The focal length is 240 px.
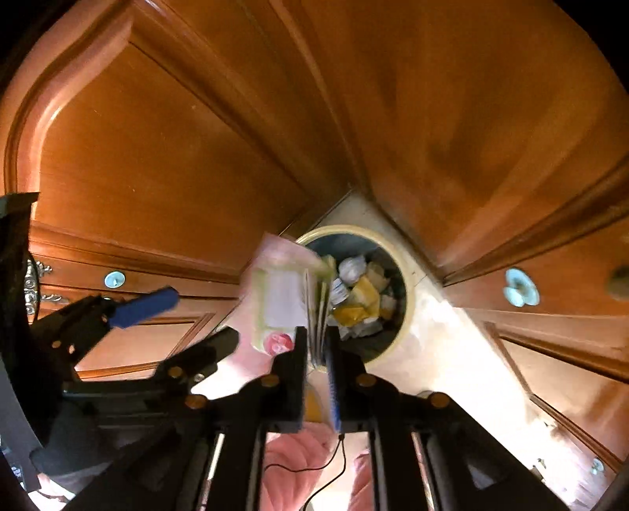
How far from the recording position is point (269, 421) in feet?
0.216

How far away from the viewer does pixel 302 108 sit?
274 mm

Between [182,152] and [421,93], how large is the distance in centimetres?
24.4

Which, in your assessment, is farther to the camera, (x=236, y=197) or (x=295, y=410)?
(x=236, y=197)

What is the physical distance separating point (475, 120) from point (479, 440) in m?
0.145

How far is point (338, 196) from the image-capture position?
560 mm

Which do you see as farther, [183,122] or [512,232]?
[183,122]

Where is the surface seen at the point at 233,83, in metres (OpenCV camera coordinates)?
(-0.085, -0.196, 0.187)

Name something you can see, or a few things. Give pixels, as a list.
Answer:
- bin [407, 291]

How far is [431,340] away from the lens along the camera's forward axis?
0.502 m

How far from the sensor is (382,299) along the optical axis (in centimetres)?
48.8

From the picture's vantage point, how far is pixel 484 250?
0.638ft

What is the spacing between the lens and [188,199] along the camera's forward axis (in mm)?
280

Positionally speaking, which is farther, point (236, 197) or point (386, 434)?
point (236, 197)

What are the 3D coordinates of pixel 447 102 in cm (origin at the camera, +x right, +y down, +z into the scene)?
(7.7, -9.7, 9.9)

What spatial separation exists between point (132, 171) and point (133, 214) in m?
0.060

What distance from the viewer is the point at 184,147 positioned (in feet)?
0.714

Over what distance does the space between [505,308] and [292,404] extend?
270 millimetres
